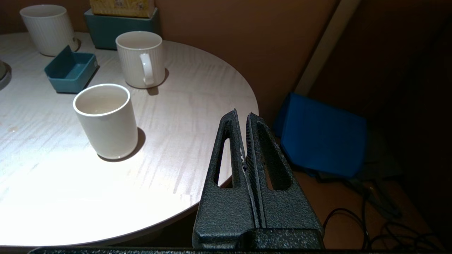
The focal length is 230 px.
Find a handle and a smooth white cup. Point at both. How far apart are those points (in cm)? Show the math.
Handle: at (148, 79), depth: about 47.4 cm
Smooth white cup: at (102, 102), depth: about 34.9 cm
Gap across the image: about 6.8 cm
Depth gap = 47.4 - 34.9 = 12.5 cm
Distance = sqrt(gap across the image^2 + depth gap^2) = sqrt(6.8^2 + 12.5^2) = 14.2 cm
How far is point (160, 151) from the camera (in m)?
0.389
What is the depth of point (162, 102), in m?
0.489
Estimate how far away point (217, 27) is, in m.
0.708
